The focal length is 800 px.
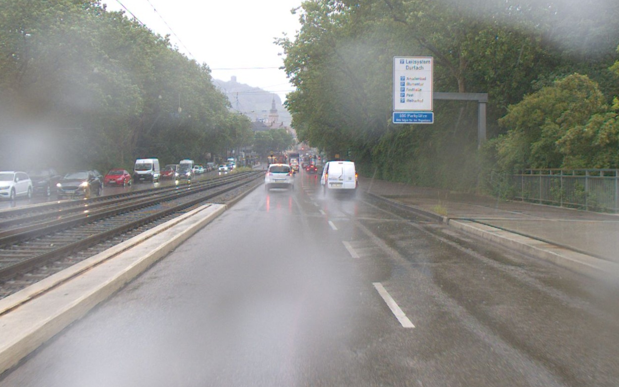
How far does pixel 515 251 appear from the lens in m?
15.6

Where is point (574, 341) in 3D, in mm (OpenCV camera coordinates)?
(2367, 1256, 7199)

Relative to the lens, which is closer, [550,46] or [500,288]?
[500,288]

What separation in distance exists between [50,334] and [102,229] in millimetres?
11682

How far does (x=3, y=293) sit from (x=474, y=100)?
113 ft

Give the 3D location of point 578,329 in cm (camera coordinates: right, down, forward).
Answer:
(259, 125, 778)

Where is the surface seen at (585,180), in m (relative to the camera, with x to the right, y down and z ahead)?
(8.52, -0.39, 24.69)

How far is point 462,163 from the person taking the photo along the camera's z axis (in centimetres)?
4146

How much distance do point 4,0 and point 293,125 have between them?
27.4 meters

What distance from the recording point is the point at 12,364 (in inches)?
233

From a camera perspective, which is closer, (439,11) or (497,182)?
(497,182)

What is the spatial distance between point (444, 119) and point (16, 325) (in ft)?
118

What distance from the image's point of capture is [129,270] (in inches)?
419

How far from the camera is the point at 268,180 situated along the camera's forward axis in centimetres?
4841

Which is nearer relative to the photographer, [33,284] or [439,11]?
[33,284]

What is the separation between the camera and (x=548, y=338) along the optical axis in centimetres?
737

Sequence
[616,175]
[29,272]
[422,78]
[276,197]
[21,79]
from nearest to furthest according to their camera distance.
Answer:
[29,272]
[616,175]
[422,78]
[276,197]
[21,79]

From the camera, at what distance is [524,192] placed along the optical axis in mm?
30159

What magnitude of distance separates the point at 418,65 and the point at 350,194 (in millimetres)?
6785

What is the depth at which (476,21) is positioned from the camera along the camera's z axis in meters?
37.2

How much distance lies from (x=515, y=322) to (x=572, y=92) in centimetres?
1958

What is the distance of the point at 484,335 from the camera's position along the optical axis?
7.43 metres

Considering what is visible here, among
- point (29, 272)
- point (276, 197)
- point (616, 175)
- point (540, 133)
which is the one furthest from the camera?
point (276, 197)
